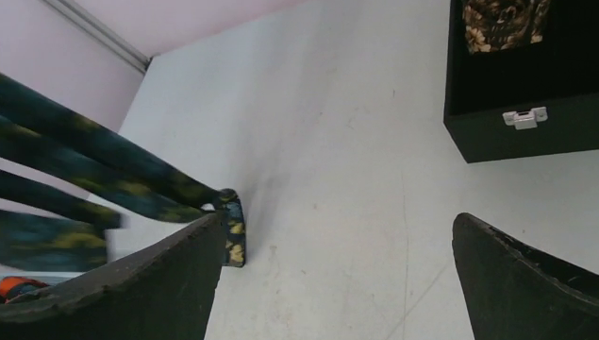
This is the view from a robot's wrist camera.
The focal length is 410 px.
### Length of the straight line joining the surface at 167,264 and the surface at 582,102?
Estimated: 29.3 centimeters.

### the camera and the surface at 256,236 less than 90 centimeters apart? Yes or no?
yes

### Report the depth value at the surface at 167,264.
10.4 centimeters.

